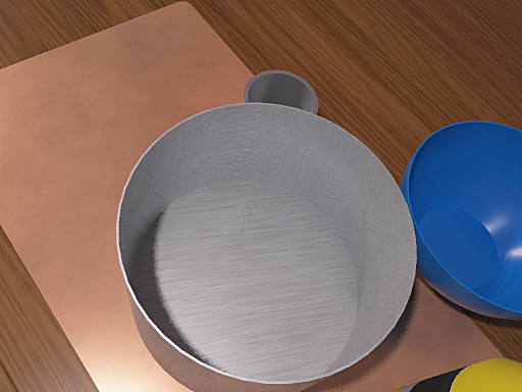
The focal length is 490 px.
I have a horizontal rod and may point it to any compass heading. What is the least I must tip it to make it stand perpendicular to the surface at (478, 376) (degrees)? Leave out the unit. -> 22
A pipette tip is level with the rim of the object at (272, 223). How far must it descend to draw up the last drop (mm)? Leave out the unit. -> 99
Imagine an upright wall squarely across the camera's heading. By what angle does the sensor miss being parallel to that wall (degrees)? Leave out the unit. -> 61
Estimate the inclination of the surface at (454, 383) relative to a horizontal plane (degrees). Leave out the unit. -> 90
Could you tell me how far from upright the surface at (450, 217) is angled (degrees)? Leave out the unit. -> 90
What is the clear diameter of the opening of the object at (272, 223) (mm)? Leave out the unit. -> 169
